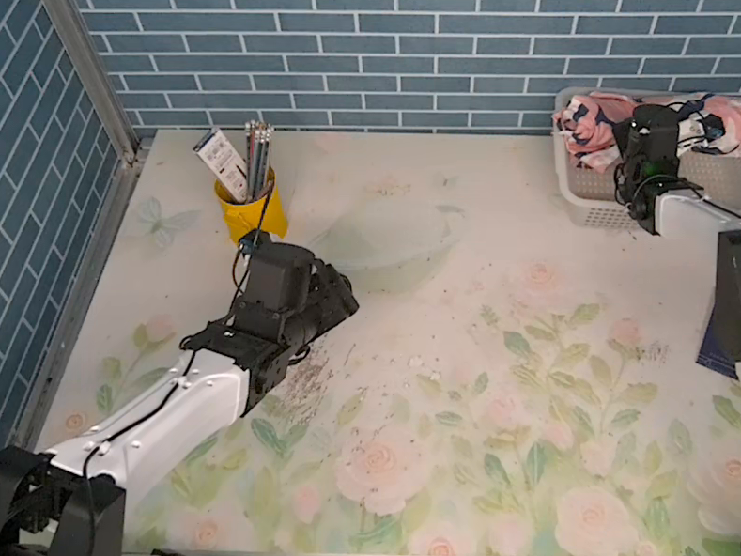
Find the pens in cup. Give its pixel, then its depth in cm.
(257, 137), 99.9 cm
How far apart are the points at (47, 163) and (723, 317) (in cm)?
93.8
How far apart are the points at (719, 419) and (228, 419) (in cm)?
65.3
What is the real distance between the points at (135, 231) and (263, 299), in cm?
53.3
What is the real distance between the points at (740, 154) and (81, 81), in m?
1.075
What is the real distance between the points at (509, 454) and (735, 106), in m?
0.628
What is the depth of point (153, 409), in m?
0.526
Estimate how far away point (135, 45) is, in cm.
110.5
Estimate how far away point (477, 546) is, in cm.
81.4
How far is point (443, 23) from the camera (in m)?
1.076
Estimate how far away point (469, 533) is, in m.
0.823
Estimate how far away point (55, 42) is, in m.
1.052
